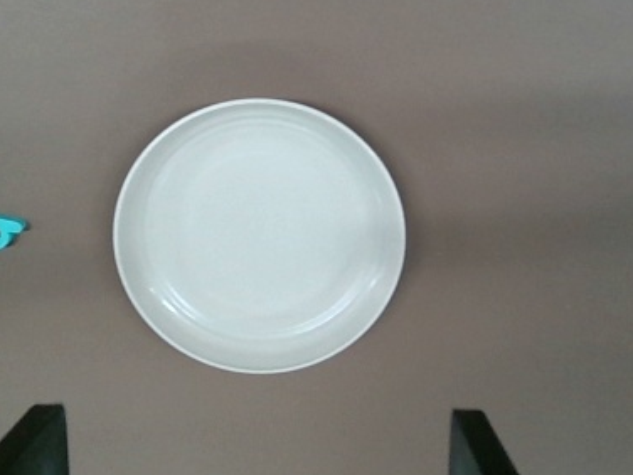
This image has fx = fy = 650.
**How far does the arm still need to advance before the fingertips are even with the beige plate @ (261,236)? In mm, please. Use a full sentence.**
Measured along the approach axis, the fingertips are short of the beige plate @ (261,236) by 304 mm.

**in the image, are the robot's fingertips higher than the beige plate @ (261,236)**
No.

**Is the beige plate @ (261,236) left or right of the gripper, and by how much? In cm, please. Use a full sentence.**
To line the gripper up with the beige plate @ (261,236), it needs to move 1.9 cm left.

